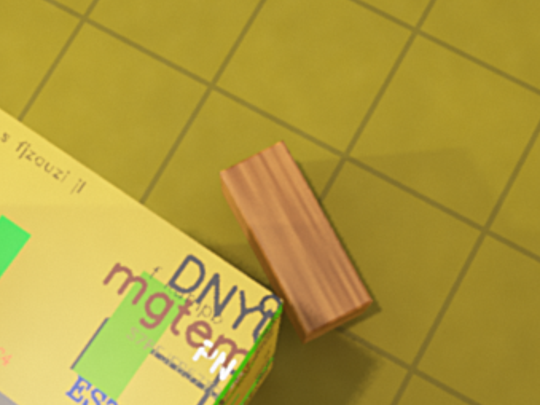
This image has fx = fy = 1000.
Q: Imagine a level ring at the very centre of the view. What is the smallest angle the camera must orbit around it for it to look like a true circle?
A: 14 deg.
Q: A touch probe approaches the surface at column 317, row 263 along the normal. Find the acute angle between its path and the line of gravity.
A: 0 deg.
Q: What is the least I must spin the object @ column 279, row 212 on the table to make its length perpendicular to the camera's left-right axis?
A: 31 deg.
